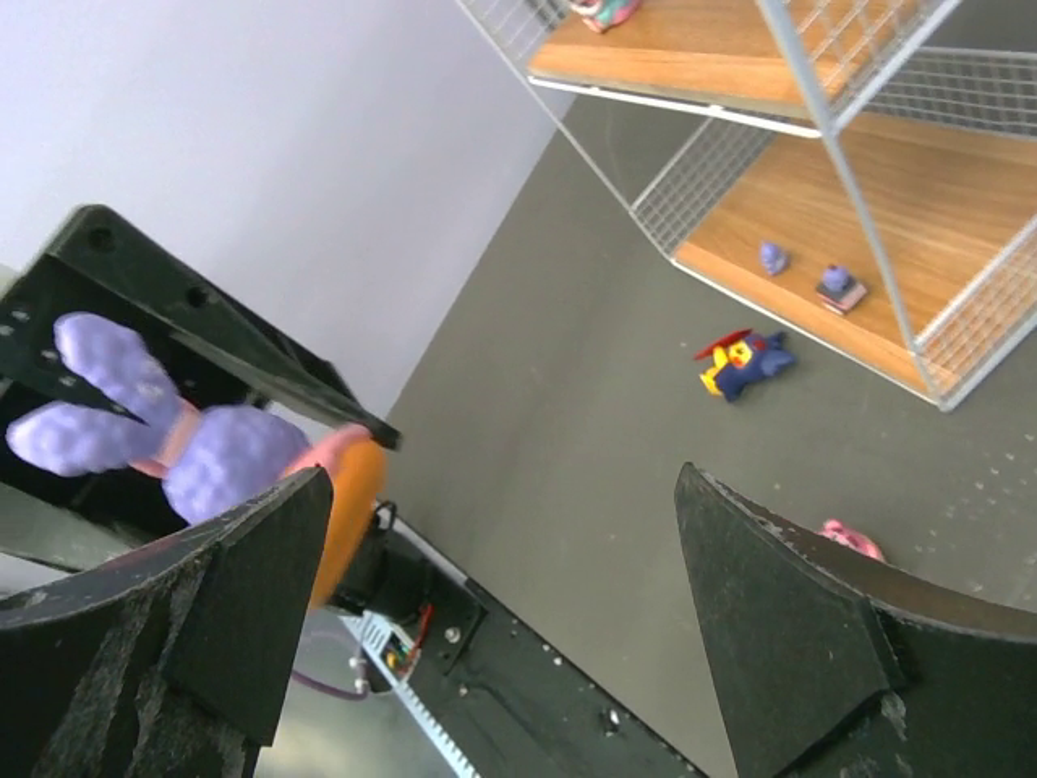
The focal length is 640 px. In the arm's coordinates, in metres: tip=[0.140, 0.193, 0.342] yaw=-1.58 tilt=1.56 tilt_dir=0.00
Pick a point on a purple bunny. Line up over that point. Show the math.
Purple bunny: at (217, 454)
Spot straight below the gripper: (892, 721)
Error right in the picture ≈ -0.062 m
Error up in the picture ≈ 0.013 m
Picture right, in the arm's axes = (cos(yaw), sin(yaw)) = (cos(-1.58), sin(-1.58)) = (-0.009, -1.000)
Picture up, in the arm's axes = (-sin(yaw), cos(yaw)) = (1.000, -0.009)
Move = error right × picture right + error up × picture up = -0.062 × (-0.009, -1.000) + 0.013 × (1.000, -0.009) = (0.014, 0.062) m
New position = tip + move = (0.140, 0.193) + (0.014, 0.062) = (0.154, 0.255) m
Length of the move = √(0.014² + 0.062²) = 0.064 m
Already lined up (within 0.02 m)? 0.064 ≥ 0.02, so no
